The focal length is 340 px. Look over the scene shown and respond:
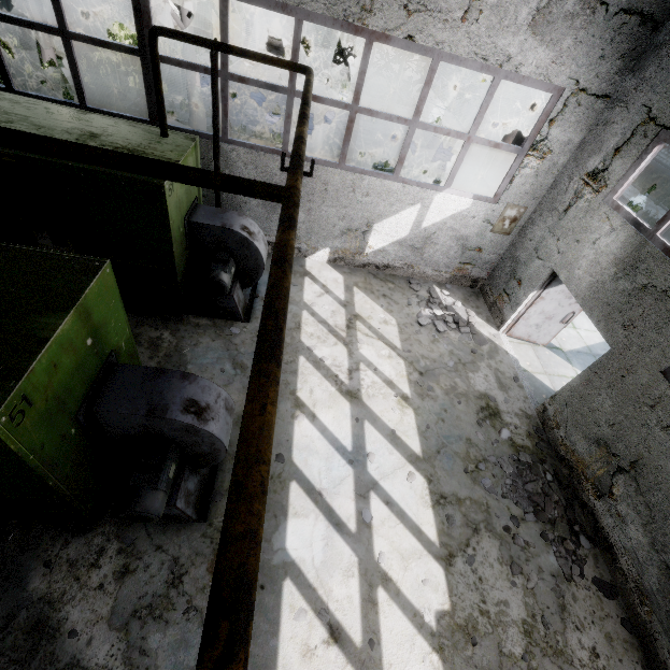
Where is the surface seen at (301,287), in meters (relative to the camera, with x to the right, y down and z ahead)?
(-0.86, -1.23, 8.85)

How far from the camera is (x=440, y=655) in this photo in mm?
4570

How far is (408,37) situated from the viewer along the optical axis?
6194 mm

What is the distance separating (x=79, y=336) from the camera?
347cm

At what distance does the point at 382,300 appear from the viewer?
9.22 meters

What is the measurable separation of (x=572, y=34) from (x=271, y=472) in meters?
9.40

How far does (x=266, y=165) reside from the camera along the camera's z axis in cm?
781

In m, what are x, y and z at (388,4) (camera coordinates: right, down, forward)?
(0.92, -5.69, 5.88)

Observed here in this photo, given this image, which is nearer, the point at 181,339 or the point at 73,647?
the point at 73,647

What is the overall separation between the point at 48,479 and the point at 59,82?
1701cm

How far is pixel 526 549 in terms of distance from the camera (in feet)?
18.8

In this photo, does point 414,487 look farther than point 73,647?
Yes

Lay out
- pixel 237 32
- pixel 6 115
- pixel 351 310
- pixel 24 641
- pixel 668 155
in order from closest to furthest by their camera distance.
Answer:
pixel 24 641, pixel 6 115, pixel 351 310, pixel 237 32, pixel 668 155

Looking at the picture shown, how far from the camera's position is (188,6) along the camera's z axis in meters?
10.2

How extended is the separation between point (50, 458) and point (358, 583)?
13.7ft

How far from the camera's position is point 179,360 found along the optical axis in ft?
21.8

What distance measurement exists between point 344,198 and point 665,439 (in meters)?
7.57

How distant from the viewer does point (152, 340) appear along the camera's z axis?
6807 millimetres

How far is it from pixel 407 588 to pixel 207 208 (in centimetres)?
739

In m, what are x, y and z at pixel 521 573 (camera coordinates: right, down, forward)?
(2.93, 3.76, 5.45)

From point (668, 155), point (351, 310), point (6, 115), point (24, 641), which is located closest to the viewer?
point (24, 641)

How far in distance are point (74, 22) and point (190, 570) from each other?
1000 inches

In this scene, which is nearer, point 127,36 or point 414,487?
point 414,487
